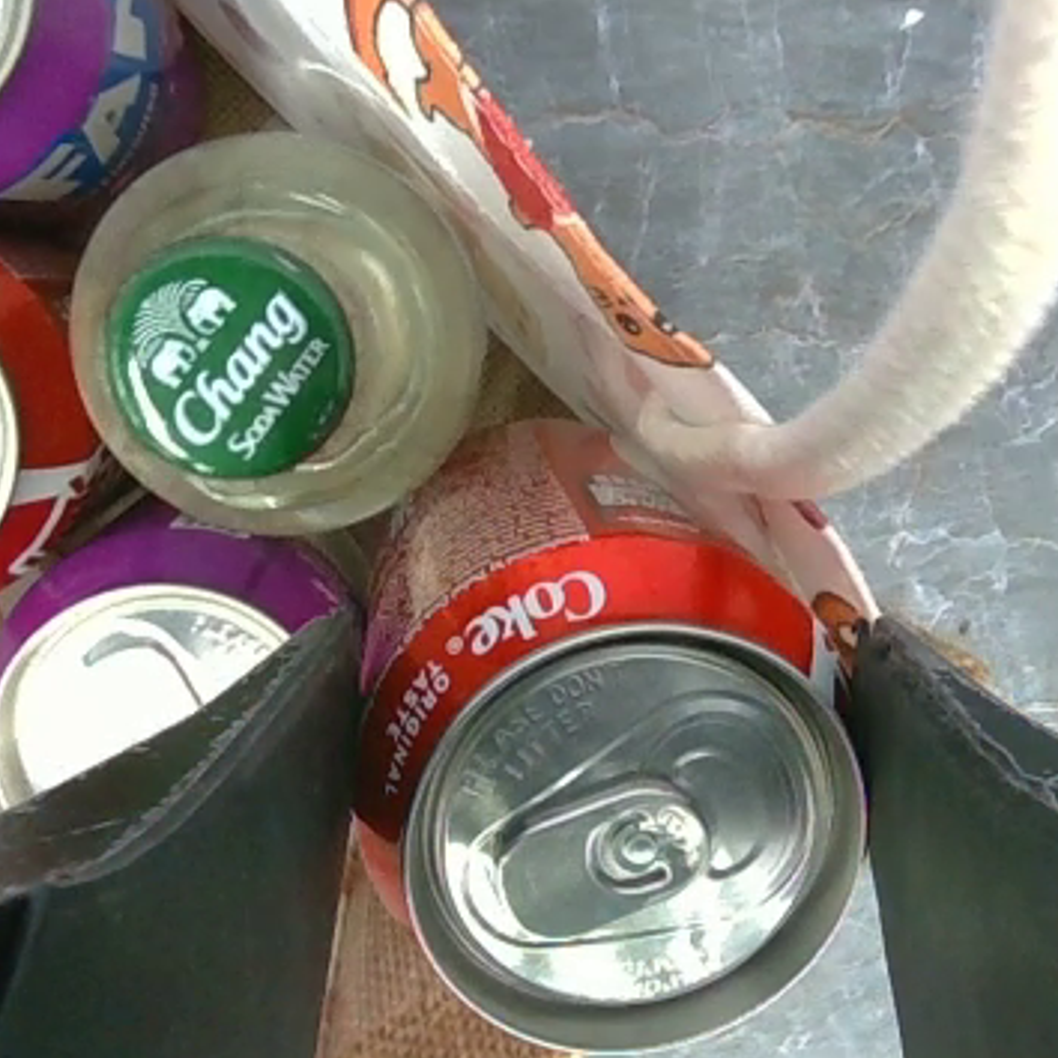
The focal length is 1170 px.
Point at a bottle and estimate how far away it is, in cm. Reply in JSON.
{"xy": [276, 300], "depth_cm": 12.4}
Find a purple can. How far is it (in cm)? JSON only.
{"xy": [150, 620], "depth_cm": 18.1}
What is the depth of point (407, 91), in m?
0.157
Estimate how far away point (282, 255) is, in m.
0.125
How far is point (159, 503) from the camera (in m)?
0.199
